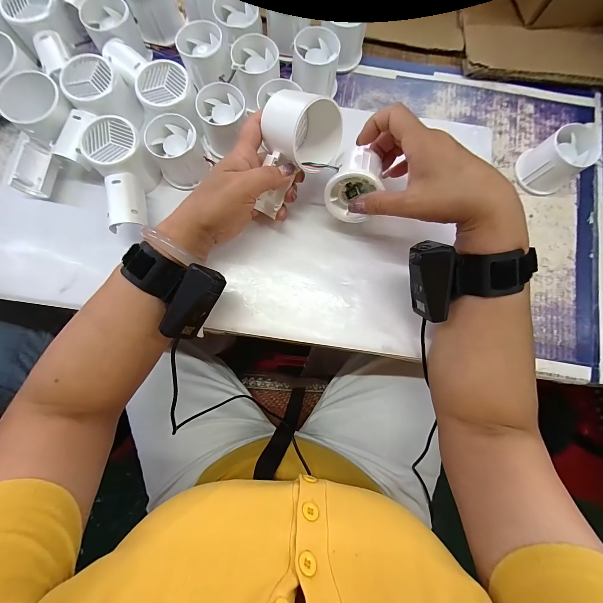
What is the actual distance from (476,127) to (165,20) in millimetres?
397

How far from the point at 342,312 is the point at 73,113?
350 mm

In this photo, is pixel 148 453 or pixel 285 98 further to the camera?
pixel 148 453

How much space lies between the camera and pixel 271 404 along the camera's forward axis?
0.536 metres

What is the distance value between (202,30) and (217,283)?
28.7cm

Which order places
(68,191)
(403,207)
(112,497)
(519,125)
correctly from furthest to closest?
(112,497), (519,125), (68,191), (403,207)

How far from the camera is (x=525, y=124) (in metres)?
0.354

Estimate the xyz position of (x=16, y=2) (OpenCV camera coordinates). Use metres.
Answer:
(-0.303, -0.318, 0.300)

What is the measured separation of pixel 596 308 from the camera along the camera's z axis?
322 millimetres

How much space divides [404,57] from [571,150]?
228 mm

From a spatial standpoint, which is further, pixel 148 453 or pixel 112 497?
pixel 148 453

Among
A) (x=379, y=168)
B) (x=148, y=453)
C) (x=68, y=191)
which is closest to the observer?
(x=379, y=168)

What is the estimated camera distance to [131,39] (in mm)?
320

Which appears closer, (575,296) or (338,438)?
(575,296)

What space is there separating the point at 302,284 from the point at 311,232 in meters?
0.062

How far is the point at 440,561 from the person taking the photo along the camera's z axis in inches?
7.71

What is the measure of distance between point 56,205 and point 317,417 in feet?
1.490

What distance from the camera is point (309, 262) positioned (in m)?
0.319

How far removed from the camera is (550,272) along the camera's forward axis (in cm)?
32.6

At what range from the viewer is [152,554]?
6.97 inches

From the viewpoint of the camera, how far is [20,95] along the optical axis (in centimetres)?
29.8

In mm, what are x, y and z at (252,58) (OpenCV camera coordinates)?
(-55, -271, 315)

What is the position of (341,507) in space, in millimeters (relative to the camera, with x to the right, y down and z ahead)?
(31, 161, 221)
